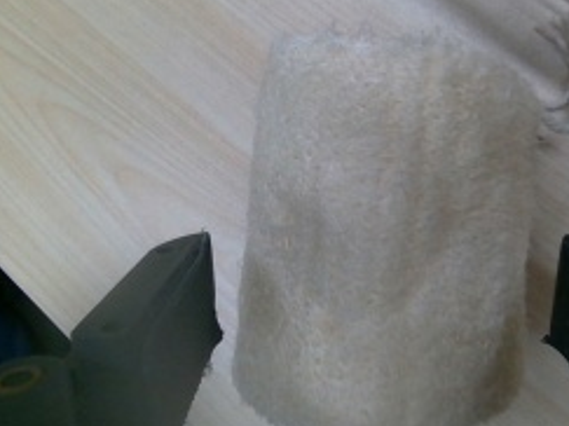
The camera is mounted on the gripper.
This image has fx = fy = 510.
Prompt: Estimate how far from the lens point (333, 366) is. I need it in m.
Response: 0.077 m

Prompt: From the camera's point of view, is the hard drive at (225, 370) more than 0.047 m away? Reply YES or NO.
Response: not visible

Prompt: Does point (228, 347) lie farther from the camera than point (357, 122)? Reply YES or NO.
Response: YES

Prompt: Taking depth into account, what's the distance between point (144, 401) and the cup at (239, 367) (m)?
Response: not in frame

